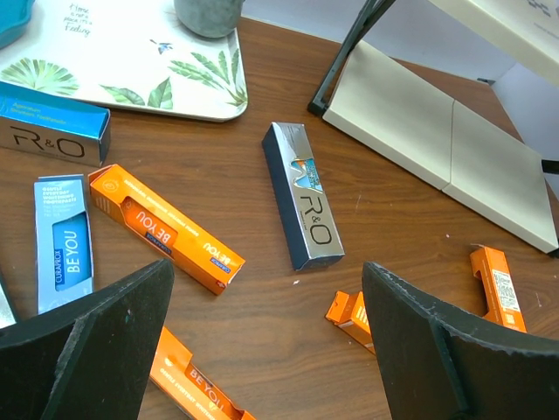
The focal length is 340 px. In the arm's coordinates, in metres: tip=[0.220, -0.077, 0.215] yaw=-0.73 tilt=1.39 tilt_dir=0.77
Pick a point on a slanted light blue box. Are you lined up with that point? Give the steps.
Slanted light blue box: pixel (65, 257)
Spot straight below the gripper: (194, 347)
Error right in the image ≈ -0.120 m
Error up in the image ≈ 0.059 m
Image right, in the arm's axes = (cos(yaw), sin(yaw)) = (cos(-0.73), sin(-0.73)) = (0.745, -0.667)
Image up, in the arm's axes = (-sin(yaw), cos(yaw)) = (0.667, 0.745)
Move = error right * image right + error up * image up = -0.120 * (0.745, -0.667) + 0.059 * (0.667, 0.745) = (-0.050, 0.124) m
Goal = tip + move = (0.220, -0.077) + (-0.050, 0.124) = (0.170, 0.047) m
Distance to move = sqrt((-0.050)^2 + 0.124^2) = 0.134 m
Lined up (within 0.02 m)? 0.134 >= 0.02, so no
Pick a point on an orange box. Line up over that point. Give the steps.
Orange box: pixel (119, 194)
Spot straight below the gripper: (194, 347)
Error right in the image ≈ -0.092 m
Error up in the image ≈ 0.123 m
Image right, in the arm's axes = (cos(yaw), sin(yaw)) = (cos(-0.73), sin(-0.73)) = (0.745, -0.667)
Image up, in the arm's axes = (-sin(yaw), cos(yaw)) = (0.667, 0.745)
Move = error right * image right + error up * image up = -0.092 * (0.745, -0.667) + 0.123 * (0.667, 0.745) = (0.014, 0.153) m
Goal = tip + move = (0.220, -0.077) + (0.014, 0.153) = (0.234, 0.076) m
Distance to move = sqrt(0.014^2 + 0.153^2) = 0.154 m
Already lined up (within 0.02 m)? 0.154 >= 0.02, so no
